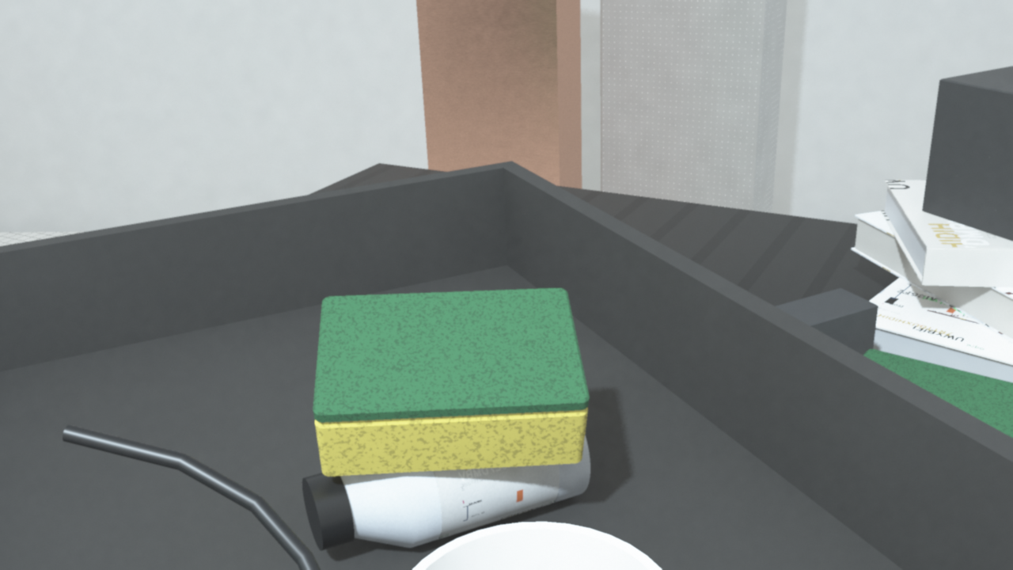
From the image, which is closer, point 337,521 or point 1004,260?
point 337,521

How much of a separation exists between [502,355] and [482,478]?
5.4cm

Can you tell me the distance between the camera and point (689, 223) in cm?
77.6

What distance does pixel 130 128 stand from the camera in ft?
9.325

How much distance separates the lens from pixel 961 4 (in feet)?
8.317

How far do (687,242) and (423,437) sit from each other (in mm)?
411

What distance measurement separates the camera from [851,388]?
1.299ft

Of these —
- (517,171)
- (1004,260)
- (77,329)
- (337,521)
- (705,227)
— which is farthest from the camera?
(705,227)

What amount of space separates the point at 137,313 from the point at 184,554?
228 mm

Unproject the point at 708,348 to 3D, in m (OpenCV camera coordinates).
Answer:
(0.100, 0.031, 0.486)

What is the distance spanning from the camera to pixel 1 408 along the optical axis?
538 millimetres

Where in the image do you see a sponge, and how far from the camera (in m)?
(449, 381), 0.374 m

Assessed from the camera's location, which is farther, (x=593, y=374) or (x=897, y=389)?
(x=593, y=374)

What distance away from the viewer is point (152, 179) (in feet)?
9.511

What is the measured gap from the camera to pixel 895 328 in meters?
0.541

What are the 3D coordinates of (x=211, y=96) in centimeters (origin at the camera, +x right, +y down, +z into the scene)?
(-83.5, -53.5, 278.5)

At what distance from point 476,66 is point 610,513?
1288mm

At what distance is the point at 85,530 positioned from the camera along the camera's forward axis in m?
0.434
